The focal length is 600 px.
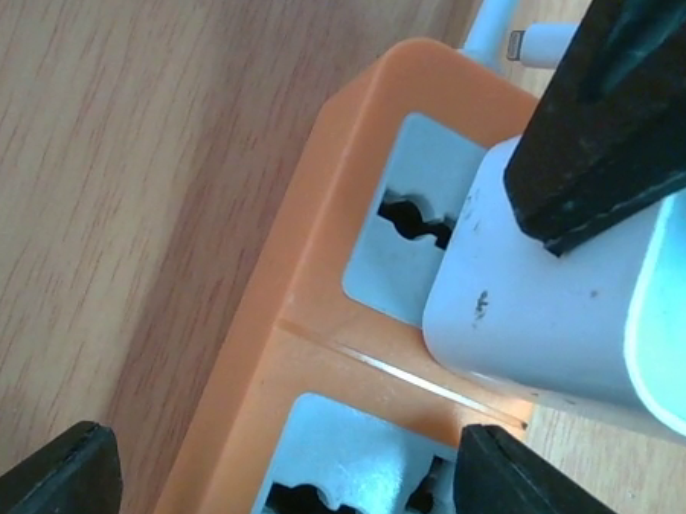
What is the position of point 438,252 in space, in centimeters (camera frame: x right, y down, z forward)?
(1.5, -0.1, 10.1)

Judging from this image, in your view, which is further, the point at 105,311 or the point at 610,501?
the point at 610,501

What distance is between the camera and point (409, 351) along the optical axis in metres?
0.098

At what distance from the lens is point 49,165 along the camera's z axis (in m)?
0.108

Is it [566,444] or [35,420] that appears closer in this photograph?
[35,420]

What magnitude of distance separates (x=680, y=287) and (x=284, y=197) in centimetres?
7.8

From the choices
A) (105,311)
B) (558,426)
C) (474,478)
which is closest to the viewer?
(474,478)

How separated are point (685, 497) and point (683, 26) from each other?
0.453ft

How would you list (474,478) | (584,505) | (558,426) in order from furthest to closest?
1. (558,426)
2. (474,478)
3. (584,505)

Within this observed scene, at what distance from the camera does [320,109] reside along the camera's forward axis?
0.405 feet

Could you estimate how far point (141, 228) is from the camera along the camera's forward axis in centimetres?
11.4

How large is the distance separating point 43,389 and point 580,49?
101 millimetres

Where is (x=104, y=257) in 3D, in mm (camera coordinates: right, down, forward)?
(-46, 0, 111)

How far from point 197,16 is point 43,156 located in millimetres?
43

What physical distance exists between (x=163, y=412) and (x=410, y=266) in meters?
0.055

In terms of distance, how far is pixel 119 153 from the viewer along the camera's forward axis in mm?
113

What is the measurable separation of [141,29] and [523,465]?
0.104 meters

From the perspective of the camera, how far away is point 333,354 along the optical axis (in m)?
0.093

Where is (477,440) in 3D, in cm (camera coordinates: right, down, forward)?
(1.9, 2.6, 8.8)

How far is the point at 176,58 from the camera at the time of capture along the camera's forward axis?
0.389 ft

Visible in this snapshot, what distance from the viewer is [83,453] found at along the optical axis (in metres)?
0.078

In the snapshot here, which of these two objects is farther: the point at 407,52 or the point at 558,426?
the point at 558,426

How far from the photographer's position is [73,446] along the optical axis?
0.078 m
